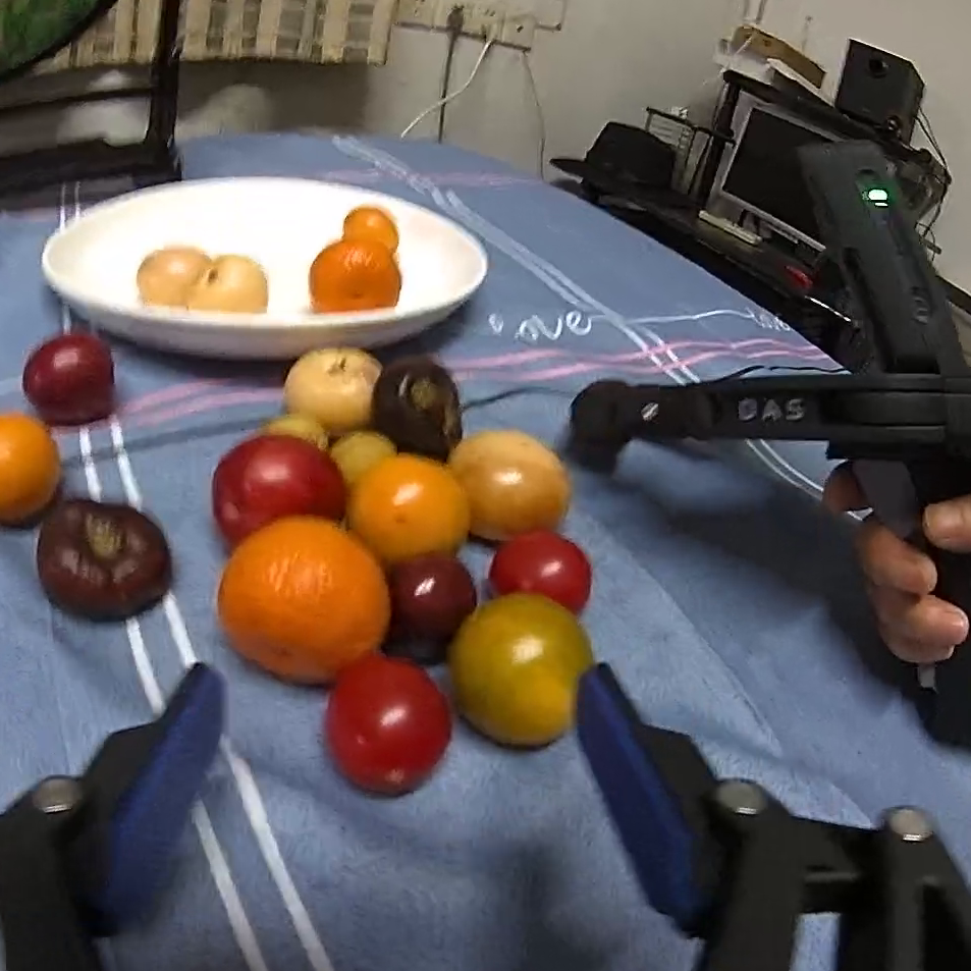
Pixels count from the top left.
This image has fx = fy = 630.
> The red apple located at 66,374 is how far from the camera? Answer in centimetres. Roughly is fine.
22 cm
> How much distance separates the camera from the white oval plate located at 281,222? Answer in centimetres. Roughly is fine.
41 cm
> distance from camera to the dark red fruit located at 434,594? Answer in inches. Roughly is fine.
7 in
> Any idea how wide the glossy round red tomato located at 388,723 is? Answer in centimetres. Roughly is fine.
3 cm
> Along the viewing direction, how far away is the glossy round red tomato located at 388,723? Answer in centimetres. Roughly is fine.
14 cm
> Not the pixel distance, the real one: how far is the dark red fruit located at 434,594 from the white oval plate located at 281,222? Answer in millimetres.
340 mm
